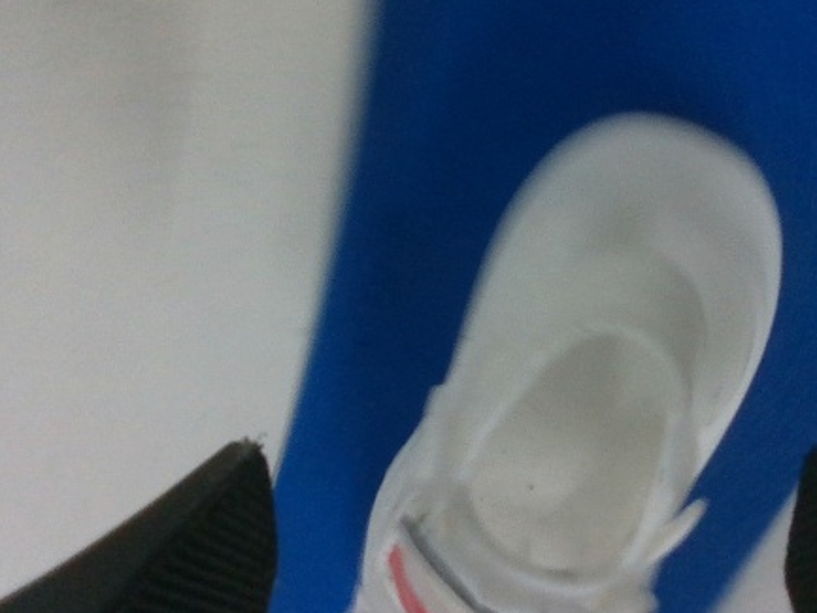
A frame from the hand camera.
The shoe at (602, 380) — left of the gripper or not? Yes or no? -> no
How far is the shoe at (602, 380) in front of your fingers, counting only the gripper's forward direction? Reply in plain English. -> Along the gripper's pointing direction, the shoe at (602, 380) lies ahead of the fingertips by 1.9 in.
